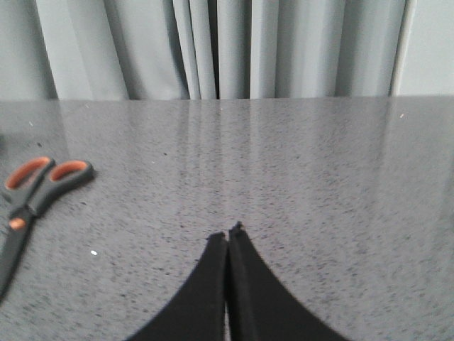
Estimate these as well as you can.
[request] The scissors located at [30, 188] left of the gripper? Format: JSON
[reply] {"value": true}
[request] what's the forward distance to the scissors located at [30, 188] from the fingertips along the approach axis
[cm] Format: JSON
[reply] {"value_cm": 19.3}
